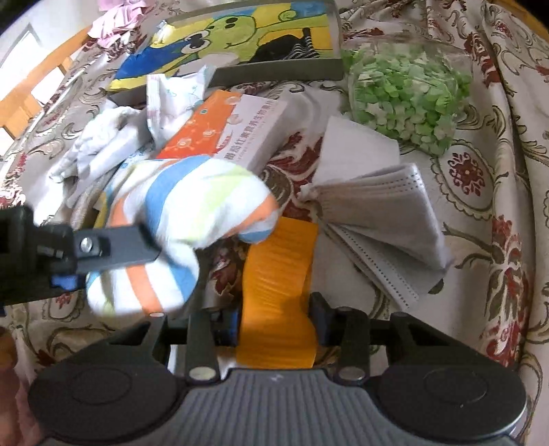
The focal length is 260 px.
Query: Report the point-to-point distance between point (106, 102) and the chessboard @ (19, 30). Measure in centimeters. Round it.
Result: I can't find the chessboard in this picture.
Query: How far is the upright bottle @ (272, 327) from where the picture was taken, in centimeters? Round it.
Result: This image doesn't seem to have an upright bottle in it.
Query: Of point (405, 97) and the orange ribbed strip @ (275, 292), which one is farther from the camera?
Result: point (405, 97)
